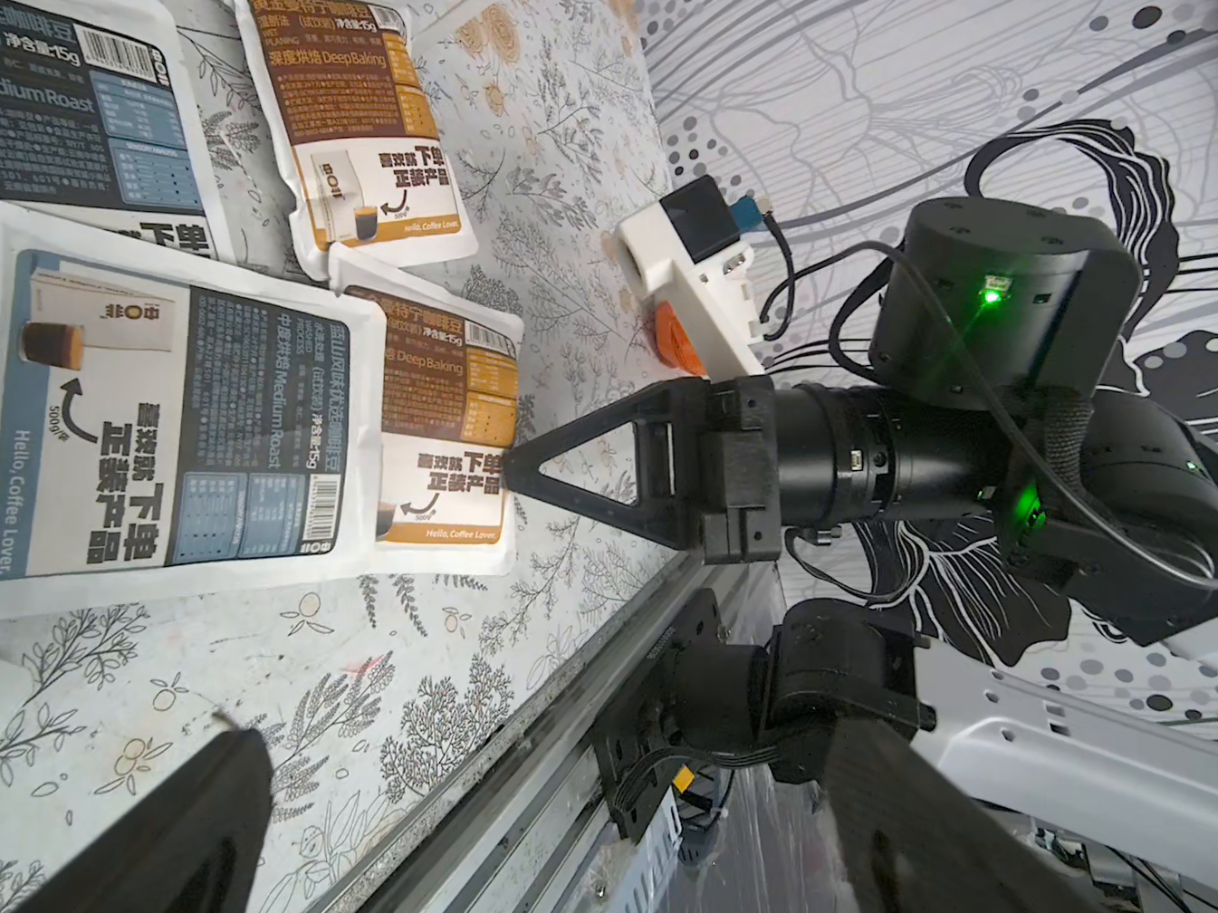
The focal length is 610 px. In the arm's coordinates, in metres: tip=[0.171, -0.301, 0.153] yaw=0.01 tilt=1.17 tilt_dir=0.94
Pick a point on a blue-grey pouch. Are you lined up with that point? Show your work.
Blue-grey pouch: at (150, 422)
Spot straight below the gripper: (122, 706)
Offset right in the picture ≈ -0.014 m (measured parallel to the ground, though from here the point appears right of the landing spot)
Offset up in the picture ≈ 0.072 m
Picture right, in the arm's axes = (cos(yaw), sin(yaw)) = (cos(0.01), sin(0.01)) = (1.000, 0.010)
Picture up, in the arm's axes = (-sin(yaw), cos(yaw)) = (-0.010, 1.000)
Move = offset right × picture right + offset up × picture up = -0.014 × (1.000, 0.010) + 0.072 × (-0.010, 1.000) = (-0.015, 0.072) m
New position = tip + move = (0.171, -0.301) + (-0.015, 0.072) = (0.156, -0.229) m
Length of the move = √((-0.015)² + 0.072²) = 0.074 m
Lined up (within 0.02 m)? 0.074 ≥ 0.02, so no
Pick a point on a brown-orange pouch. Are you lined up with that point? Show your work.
Brown-orange pouch: at (451, 413)
Spot straight below the gripper: (122, 706)
Offset right in the picture ≈ 0.092 m
Offset up in the picture ≈ 0.102 m
Picture right, in the arm's axes = (cos(yaw), sin(yaw)) = (cos(0.01), sin(0.01)) = (1.000, 0.010)
Picture up, in the arm's axes = (-sin(yaw), cos(yaw)) = (-0.010, 1.000)
Move = offset right × picture right + offset up × picture up = 0.092 × (1.000, 0.010) + 0.102 × (-0.010, 1.000) = (0.091, 0.103) m
New position = tip + move = (0.171, -0.301) + (0.091, 0.103) = (0.262, -0.198) m
Length of the move = √(0.091² + 0.103²) = 0.137 m
Lined up (within 0.02 m)? 0.137 ≥ 0.02, so no
